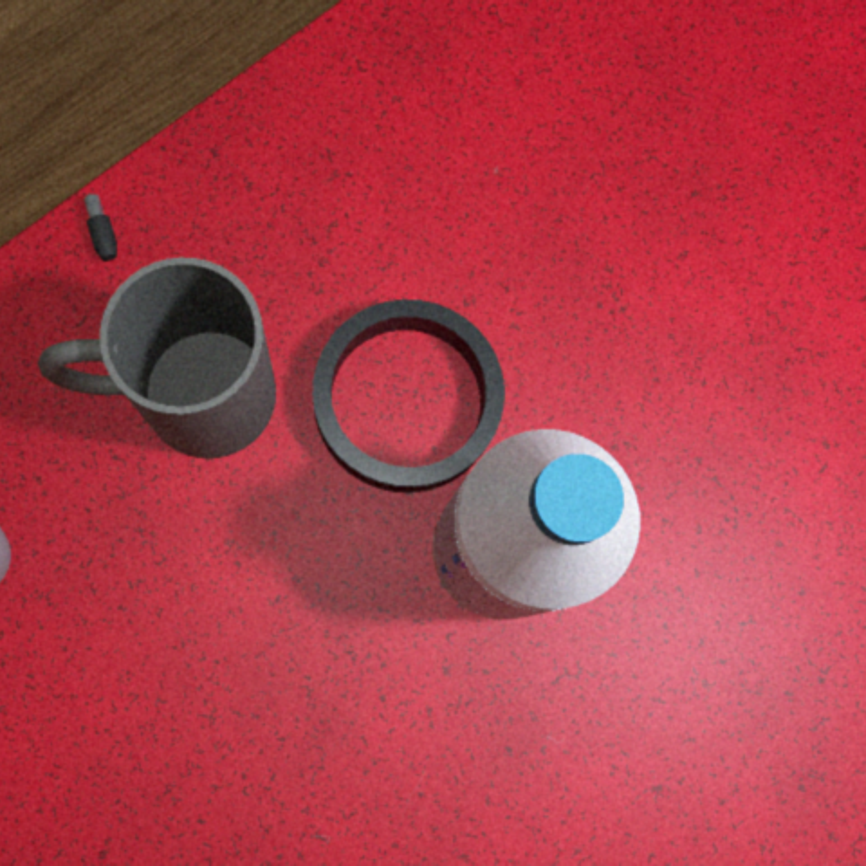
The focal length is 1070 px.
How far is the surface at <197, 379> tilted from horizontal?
0°
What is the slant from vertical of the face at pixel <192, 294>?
0°
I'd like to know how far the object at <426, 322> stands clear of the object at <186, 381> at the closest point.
1.9cm
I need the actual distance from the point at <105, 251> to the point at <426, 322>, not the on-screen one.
16.9cm
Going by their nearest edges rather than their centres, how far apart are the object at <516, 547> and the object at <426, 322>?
0.7cm
